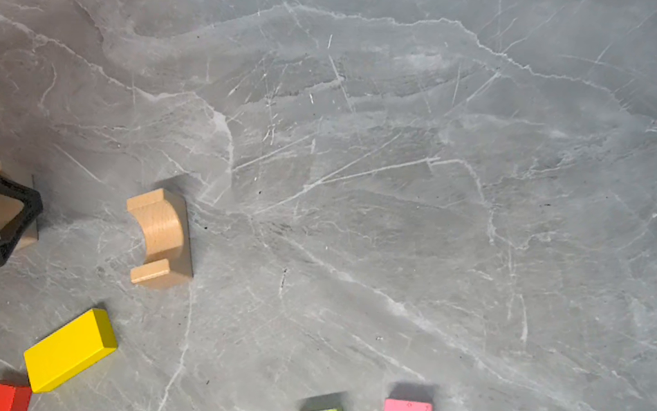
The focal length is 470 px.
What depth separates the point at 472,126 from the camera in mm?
323

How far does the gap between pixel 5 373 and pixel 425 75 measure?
0.380 metres

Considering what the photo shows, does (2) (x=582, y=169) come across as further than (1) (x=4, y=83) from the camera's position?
No

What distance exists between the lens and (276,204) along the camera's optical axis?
0.347 metres

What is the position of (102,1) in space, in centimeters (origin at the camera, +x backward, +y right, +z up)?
(-45.6, -20.5, 17.4)

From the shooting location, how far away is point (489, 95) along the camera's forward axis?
326 mm

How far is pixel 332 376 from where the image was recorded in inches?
11.82

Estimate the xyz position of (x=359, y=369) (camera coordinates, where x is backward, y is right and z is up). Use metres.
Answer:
(-0.297, 0.021, -0.099)

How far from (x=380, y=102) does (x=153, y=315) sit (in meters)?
0.222

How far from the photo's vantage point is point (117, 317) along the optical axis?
357mm

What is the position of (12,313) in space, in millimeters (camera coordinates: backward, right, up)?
(-384, -246, -81)

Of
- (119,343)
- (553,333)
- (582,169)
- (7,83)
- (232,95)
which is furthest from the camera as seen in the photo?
(7,83)

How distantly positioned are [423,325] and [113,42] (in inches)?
13.97

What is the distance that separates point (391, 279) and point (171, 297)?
0.163 meters

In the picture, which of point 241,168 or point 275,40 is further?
point 275,40

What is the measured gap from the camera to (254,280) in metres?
0.335

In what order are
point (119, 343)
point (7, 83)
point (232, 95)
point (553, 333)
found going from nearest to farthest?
point (553, 333)
point (119, 343)
point (232, 95)
point (7, 83)

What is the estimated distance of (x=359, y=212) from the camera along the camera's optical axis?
1.075 ft

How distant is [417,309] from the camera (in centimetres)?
29.7

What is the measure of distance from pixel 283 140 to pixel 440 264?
0.149 m

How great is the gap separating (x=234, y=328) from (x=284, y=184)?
10.3 centimetres

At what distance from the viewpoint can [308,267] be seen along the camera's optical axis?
0.327 m

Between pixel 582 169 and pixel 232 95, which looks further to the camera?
pixel 232 95
